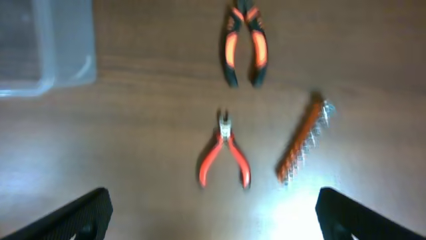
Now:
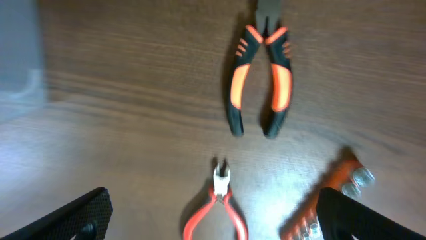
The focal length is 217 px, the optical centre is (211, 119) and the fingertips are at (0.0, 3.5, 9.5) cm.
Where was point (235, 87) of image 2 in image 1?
[228, 49]
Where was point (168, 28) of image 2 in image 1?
[180, 18]
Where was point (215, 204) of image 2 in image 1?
[222, 146]
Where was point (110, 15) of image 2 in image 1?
[142, 12]
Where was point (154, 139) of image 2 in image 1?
[172, 99]
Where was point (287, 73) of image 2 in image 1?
[262, 38]
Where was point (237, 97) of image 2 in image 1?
[231, 57]
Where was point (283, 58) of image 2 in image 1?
[258, 28]
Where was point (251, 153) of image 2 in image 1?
[244, 103]
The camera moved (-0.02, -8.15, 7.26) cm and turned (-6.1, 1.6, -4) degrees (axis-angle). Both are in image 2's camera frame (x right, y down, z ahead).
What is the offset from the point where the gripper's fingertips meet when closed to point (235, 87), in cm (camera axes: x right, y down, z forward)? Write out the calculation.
Match in image 1: (228, 49)
Lens distortion: small
Corrected for the turn = (228, 49) rotated by (6.1, -1.6, 4) degrees = (228, 24)
Shift in y = 24 - 87 = -63 px
Pixels from centre = 24 - 119 = -95 px
Depth = (focal length * move down - pixels from centre * move ahead) / shift = (217 * (-8.15) - (-95) * 7.26) / (-63) = (-1768.55 - (-689.7)) / (-63) = -1078.85 / (-63) = 17.1 cm
Right of the camera = (x - centre x) * depth / focal length = (235 - 211) * 17.1 / 217 = 1.9 cm
Down from the camera = (y - centre y) * depth / focal length = (87 - 119) * 17.1 / 217 = -2.5 cm
From the fingertips = (right, down, depth) - fingertips = (1.9, -2.5, 17.1) - (0.0, 3.5, 9.5) = (1.9, -6.0, 7.6) cm
Between the fingers? no
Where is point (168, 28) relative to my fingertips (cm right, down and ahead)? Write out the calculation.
Match in image 1: (180, 18)
Lens distortion: small
Corrected for the turn = (180, 18) rotated by (6.1, -1.6, 4) degrees = (180, -14)
Shift in y = -14 - 28 = -42 px
Pixels from centre = -14 - 119 = -133 px
Depth = (focal length * move down - pixels from centre * move ahead) / shift = (217 * (-8.15) - (-133) * 7.26) / (-42) = (-1768.55 - (-965.58)) / (-42) = -802.97 / (-42) = 19.1 cm
Right of the camera = (x - centre x) * depth / focal length = (168 - 211) * 19.1 / 217 = -3.8 cm
Down from the camera = (y - centre y) * depth / focal length = (28 - 119) * 19.1 / 217 = -8.0 cm
From the fingertips = (right, down, depth) - fingertips = (-3.8, -8.0, 19.1) - (0.0, 3.5, 9.5) = (-3.8, -11.5, 9.6) cm
Between the fingers? no
